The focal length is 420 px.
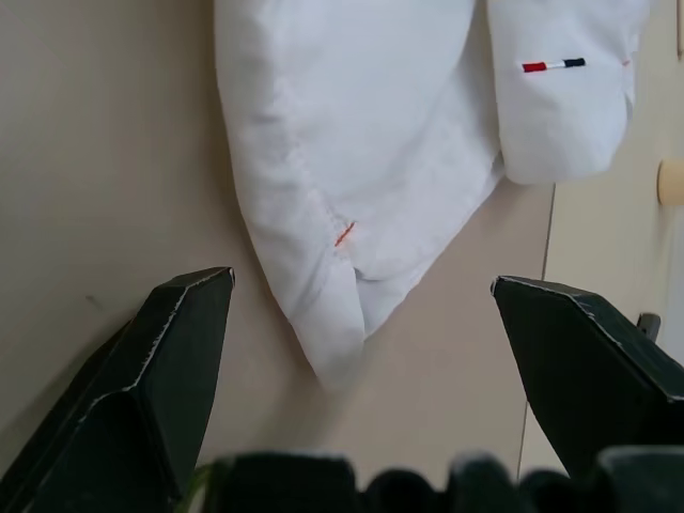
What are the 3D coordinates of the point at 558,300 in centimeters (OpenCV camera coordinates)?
(4.0, 0.8, 7.5)

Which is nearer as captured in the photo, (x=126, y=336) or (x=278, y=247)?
(x=126, y=336)

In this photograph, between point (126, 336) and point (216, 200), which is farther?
point (216, 200)

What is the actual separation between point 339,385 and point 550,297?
0.077 m

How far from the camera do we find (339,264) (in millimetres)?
110

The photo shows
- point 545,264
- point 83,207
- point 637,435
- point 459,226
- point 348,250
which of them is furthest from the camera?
point 545,264

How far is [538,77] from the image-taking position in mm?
166

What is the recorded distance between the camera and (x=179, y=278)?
0.081 m

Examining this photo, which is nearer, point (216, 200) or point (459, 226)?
point (216, 200)

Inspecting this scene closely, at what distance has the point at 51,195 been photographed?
0.079 metres

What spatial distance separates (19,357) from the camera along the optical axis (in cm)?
7.8

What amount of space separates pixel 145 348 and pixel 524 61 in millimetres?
171

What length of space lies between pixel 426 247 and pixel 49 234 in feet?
0.361

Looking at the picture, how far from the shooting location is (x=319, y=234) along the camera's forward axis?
0.102 m

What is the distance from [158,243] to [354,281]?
0.051 metres

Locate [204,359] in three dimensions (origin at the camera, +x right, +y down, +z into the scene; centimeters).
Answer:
(-2.4, 1.9, 7.8)

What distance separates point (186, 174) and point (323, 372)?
63 mm

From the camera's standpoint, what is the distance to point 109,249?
0.281ft

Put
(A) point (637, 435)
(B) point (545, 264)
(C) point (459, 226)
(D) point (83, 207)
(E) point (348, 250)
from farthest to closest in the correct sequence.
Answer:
1. (B) point (545, 264)
2. (C) point (459, 226)
3. (E) point (348, 250)
4. (D) point (83, 207)
5. (A) point (637, 435)

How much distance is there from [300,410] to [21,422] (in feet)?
0.226

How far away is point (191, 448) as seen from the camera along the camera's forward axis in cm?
7.2

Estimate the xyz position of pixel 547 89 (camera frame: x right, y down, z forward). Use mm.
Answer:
(85, -67, 168)

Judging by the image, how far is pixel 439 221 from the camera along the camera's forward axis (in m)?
0.155
